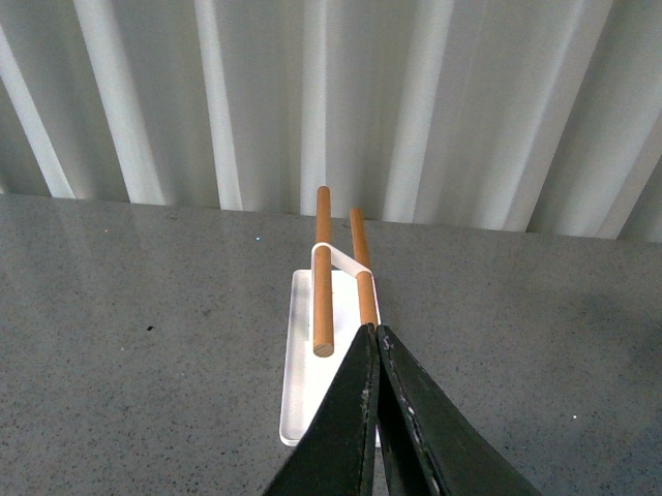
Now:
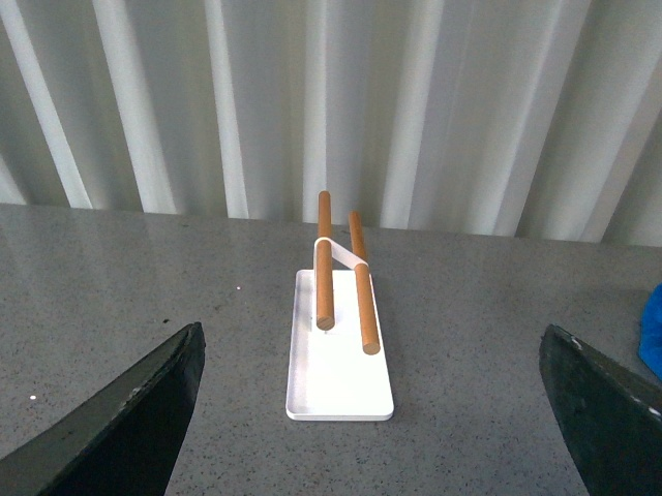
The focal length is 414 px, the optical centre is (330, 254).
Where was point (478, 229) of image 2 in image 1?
[488, 223]
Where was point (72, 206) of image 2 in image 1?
[54, 195]
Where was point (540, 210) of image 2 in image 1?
[554, 203]
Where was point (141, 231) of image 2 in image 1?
[126, 225]
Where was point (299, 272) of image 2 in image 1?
[296, 272]
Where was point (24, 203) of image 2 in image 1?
[1, 191]
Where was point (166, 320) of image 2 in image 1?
[150, 327]
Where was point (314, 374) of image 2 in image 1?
[311, 391]
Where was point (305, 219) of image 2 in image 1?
[303, 211]
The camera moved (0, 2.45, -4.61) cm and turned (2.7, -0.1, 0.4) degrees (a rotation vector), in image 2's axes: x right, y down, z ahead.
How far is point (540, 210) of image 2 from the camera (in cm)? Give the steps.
In image 1: (554, 203)
Lens distortion: small
Corrected for the turn = (554, 203) rotated by (-2.7, 0.1, -0.4) degrees = (554, 221)
Disparity in x = 554 − 540 = 14 px
Pixels from centre = 554 − 330 = 224 px
Depth = (focal length × move right − pixels from centre × move ahead) / disparity = (414 × 0 − 224 × (-4.61)) / 14 = (0 − (-1032.64)) / 14 = 1032.64 / 14 = 73.8 cm
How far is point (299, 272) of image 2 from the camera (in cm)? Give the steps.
In image 1: (296, 272)
Lens distortion: small
Corrected for the turn = (296, 272) rotated by (-2.7, 0.1, -0.4) degrees = (297, 292)
Disparity in y = 292 − 272 = 20 px
Pixels from centre = 292 − 254 = 38 px
Depth = (focal length × move down − pixels from centre × move ahead) / disparity = (414 × 2.45 − 38 × (-4.61)) / 20 = (1014.3 − (-175.18)) / 20 = 1189.48 / 20 = 59.5 cm
